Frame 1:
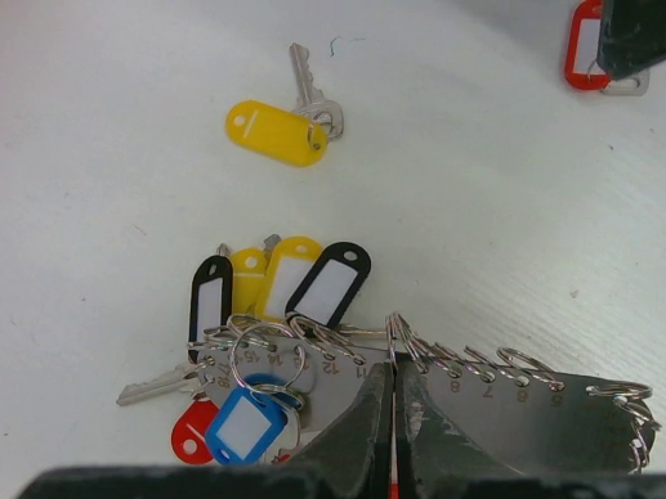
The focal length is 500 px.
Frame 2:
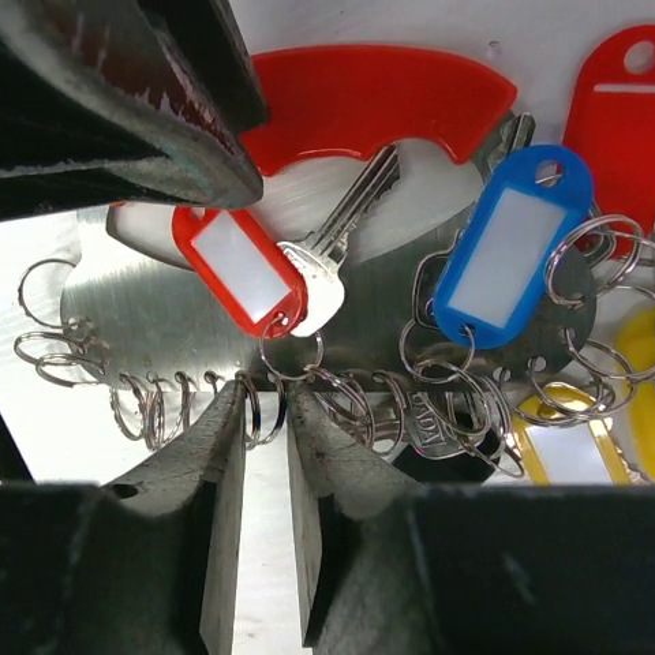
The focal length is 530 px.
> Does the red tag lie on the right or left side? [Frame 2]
right
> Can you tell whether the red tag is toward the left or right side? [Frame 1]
left
